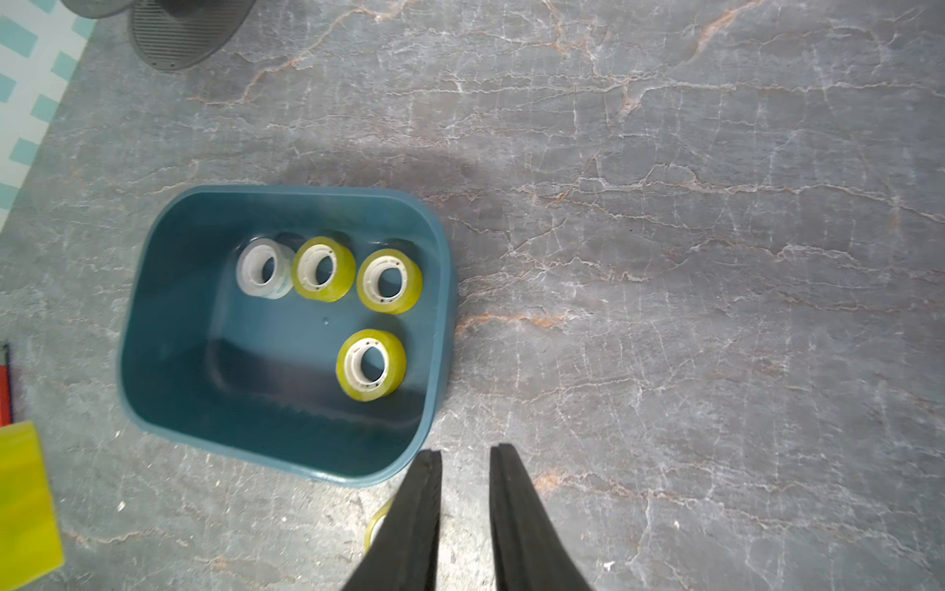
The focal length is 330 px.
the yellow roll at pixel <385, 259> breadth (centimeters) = 5.1
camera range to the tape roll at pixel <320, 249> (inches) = 10.8
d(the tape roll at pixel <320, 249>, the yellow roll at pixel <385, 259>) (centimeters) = 6.1
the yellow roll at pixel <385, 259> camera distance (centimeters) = 25.8
